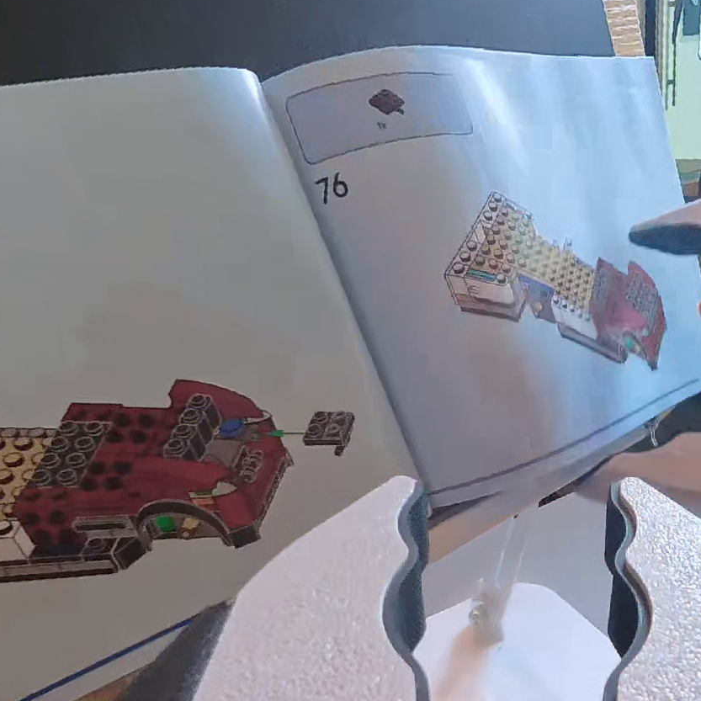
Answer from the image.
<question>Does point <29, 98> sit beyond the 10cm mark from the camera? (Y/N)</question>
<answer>Y.</answer>
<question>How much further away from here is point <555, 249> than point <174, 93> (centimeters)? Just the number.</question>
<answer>5</answer>
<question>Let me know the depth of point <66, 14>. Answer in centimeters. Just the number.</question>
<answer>20</answer>
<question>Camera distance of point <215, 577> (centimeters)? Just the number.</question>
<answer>18</answer>
